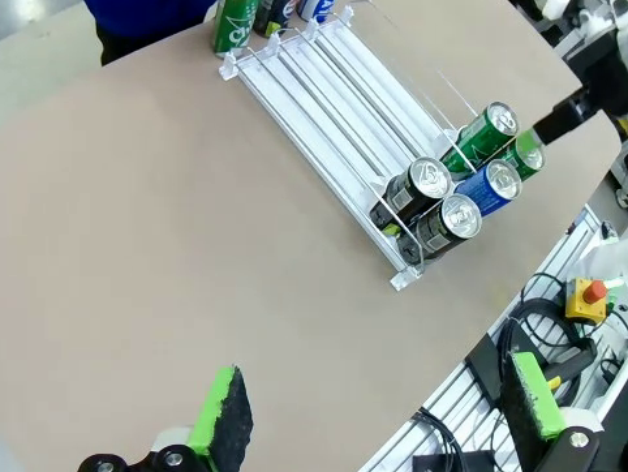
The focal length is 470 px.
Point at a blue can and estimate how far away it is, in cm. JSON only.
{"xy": [494, 185], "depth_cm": 51.6}
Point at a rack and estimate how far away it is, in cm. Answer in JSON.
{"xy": [358, 120], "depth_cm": 64.7}
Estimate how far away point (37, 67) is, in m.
1.365
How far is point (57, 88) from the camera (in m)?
1.370
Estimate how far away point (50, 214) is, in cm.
46.6
